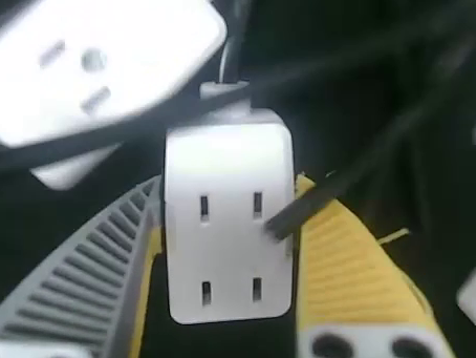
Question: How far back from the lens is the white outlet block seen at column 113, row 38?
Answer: around 11.7 cm

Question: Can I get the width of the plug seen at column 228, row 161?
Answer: around 2.8 cm

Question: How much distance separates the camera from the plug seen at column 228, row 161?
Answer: around 11.9 cm

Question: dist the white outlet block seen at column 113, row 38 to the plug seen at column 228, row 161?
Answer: around 4.1 cm

